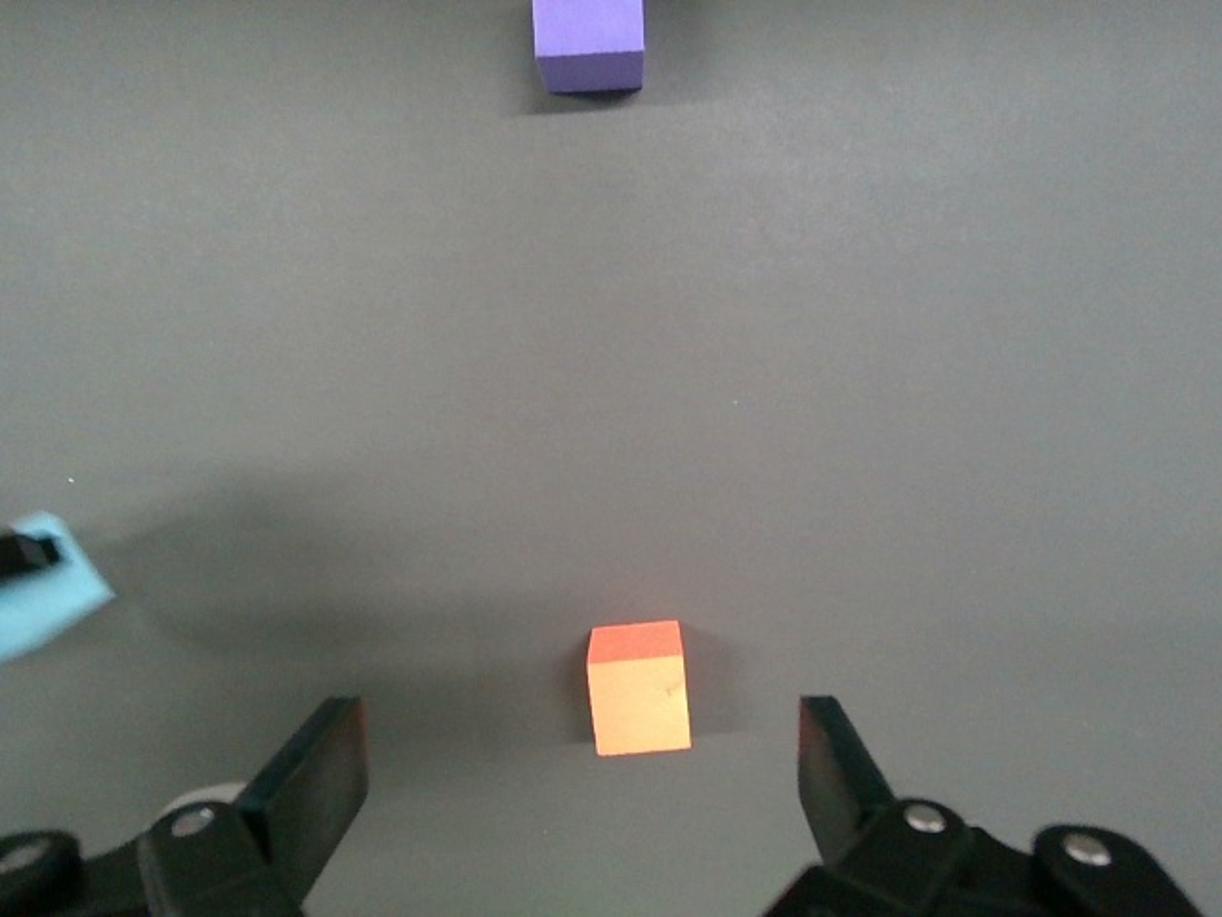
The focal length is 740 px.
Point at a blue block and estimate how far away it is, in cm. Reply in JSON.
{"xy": [44, 591], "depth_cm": 42.8}
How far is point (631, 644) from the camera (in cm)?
48.7
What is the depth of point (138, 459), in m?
0.510
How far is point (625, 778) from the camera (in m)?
0.535
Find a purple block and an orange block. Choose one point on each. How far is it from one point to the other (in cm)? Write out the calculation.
Purple block: pixel (589, 42), depth ≈ 41.1 cm
Orange block: pixel (636, 686), depth ≈ 46.5 cm
Gap across the image ≈ 37.7 cm
Depth gap = 46.5 − 41.1 = 5.4 cm
Straight-line distance = √(gap across the image² + depth gap²) = √(37.7² + 5.4²) = 38.1 cm
